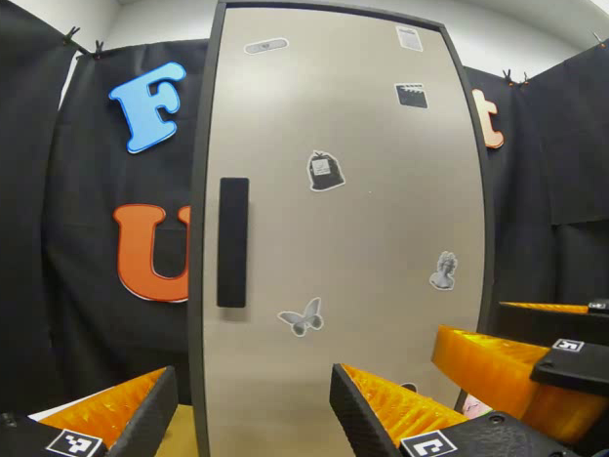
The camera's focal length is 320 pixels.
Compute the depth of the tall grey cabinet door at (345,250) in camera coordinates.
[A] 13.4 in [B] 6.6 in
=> A
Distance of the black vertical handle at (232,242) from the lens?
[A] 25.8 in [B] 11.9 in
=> B
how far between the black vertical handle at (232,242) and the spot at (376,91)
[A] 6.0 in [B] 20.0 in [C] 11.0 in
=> C
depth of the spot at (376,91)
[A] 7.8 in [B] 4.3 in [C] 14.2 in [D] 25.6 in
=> C
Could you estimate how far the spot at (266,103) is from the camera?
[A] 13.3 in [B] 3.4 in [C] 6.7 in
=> A
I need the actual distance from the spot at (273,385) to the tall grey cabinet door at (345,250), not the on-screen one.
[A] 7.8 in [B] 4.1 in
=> A
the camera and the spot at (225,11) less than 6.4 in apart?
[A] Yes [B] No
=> B
